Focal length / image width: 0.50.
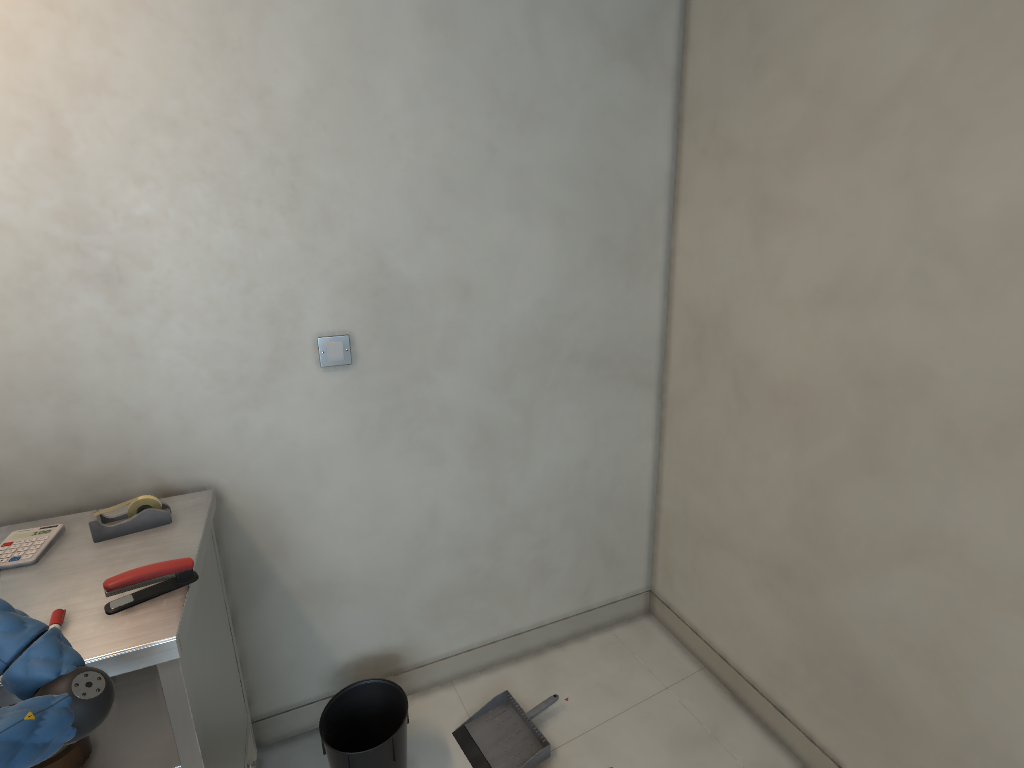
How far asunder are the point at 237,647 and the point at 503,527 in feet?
2.889

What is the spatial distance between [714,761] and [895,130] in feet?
5.786

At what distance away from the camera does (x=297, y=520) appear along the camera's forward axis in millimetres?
1545

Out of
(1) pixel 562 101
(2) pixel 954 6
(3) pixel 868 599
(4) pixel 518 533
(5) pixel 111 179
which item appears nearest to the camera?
(2) pixel 954 6

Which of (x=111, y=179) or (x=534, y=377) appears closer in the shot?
(x=111, y=179)

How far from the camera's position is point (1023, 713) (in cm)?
105.9

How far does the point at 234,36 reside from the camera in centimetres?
121.5

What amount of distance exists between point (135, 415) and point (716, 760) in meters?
1.909

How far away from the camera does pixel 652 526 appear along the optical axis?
2130mm

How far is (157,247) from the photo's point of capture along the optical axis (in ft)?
4.111

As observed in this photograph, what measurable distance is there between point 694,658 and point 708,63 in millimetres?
2038

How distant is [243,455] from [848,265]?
163.2 centimetres

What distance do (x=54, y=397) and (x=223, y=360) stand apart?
366mm

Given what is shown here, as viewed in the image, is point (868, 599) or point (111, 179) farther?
point (868, 599)

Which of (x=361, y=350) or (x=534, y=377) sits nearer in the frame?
(x=361, y=350)

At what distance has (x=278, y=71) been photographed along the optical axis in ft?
4.150

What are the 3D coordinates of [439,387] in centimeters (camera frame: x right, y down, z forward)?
(-22.4, 1.1, 162.2)

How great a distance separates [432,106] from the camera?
1421 mm

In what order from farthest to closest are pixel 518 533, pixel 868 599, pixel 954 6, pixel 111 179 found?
pixel 518 533, pixel 868 599, pixel 111 179, pixel 954 6

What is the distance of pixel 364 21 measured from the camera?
1.311 metres

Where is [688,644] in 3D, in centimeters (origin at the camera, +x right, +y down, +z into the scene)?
(67.4, 99.4, 200.7)

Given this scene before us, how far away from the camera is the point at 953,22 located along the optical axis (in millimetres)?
1023

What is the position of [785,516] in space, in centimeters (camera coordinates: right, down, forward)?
(79.7, 38.6, 153.3)
